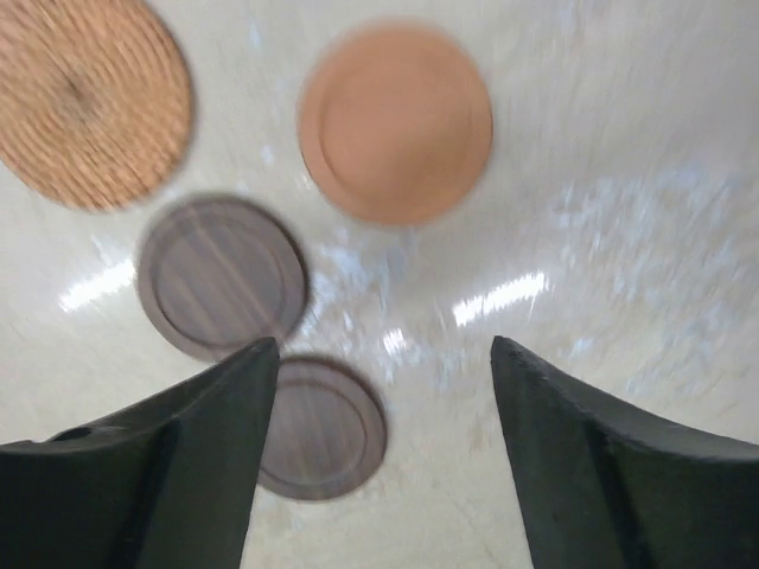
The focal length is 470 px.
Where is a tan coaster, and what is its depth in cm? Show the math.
Pixel: (395, 121)
Edge pixels: (298, 123), (492, 123)
Span in pixels = 492 − 298 = 194 px
Actual span ≈ 9.2 cm
Distance = focal length × actual span / span in pixels = 470 × 9.2 / 194 = 22.3 cm
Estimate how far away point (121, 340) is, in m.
0.257
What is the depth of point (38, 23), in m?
0.213
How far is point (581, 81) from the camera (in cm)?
21.2
